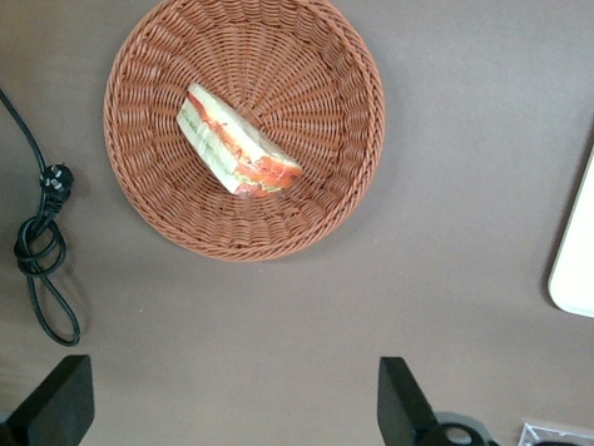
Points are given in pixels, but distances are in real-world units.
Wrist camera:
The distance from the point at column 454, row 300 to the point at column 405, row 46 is 30 centimetres.
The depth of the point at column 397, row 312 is 59 centimetres.
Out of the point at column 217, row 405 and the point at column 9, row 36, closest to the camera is the point at column 9, row 36.
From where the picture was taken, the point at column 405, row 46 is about 53 centimetres away.
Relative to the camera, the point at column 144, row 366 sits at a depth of 61 centimetres.
